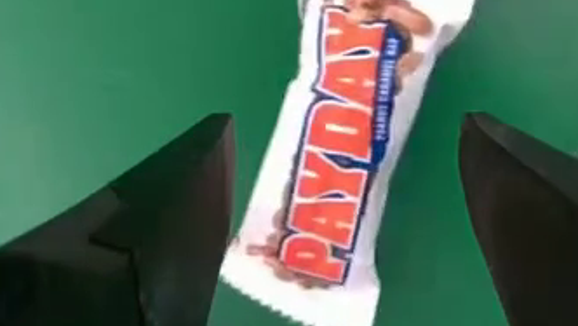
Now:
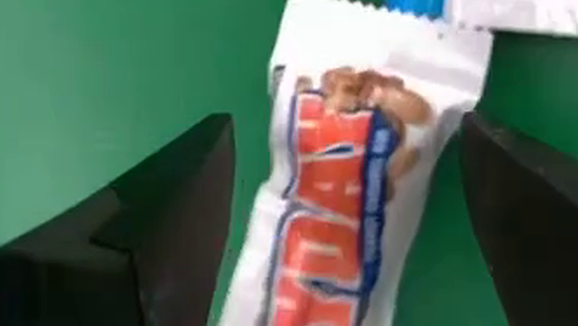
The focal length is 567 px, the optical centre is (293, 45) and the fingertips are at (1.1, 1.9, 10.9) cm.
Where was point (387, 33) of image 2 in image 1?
out of view
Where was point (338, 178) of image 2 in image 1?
[357, 74]
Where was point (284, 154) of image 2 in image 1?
[313, 56]
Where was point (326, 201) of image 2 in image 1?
[347, 92]
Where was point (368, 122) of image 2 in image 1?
[382, 32]
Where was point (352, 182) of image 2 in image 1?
[368, 77]
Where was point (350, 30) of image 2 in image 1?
out of view
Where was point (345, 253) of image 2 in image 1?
[360, 133]
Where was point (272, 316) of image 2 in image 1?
[297, 184]
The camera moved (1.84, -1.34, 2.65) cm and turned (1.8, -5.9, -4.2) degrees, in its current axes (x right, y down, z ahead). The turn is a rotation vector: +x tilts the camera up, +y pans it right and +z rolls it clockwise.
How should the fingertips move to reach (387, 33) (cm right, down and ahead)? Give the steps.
Match in image 1: out of view, so can't triangulate
Estimated depth ≈ 11.5 cm
Right of the camera = (x − centre x) × depth ÷ focal length = (387 − 293) × 11.5 ÷ 567 = 1.9 cm
Down from the camera = (y − centre y) × depth ÷ focal length = (33 − 45) × 11.5 ÷ 567 = -0.2 cm
Offset = (right, down, depth) − fingertips = (1.9, -0.2, 11.5) − (1.1, 1.9, 10.9) = (0.8, -2.1, 0.6) cm
Between the fingers? maybe
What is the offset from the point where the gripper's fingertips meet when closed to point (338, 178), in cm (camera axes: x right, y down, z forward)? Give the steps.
Match in image 1: (357, 74)
Lens distortion: small
With the camera's turn undone = (357, 74) rotated by (-1.8, 5.9, 4.2) degrees = (414, 99)
Shift in y = 99 − 178 = -79 px
Pixels from centre = 99 − 45 = 54 px
Depth = (focal length × move down − pixels from centre × move ahead) ÷ shift = (567 × (-1.34) − 54 × 2.65) ÷ (-79) = (-759.78 − 143.1) ÷ (-79) = -902.88 ÷ (-79) = 11.4 cm
Right of the camera = (x − centre x) × depth ÷ focal length = (338 − 293) × 11.4 ÷ 567 = 0.9 cm
Down from the camera = (y − centre y) × depth ÷ focal length = (178 − 45) × 11.4 ÷ 567 = 2.7 cm
Offset = (right, down, depth) − fingertips = (0.9, 2.7, 11.4) − (1.1, 1.9, 10.9) = (-0.2, 0.8, 0.5) cm
Between the fingers? yes
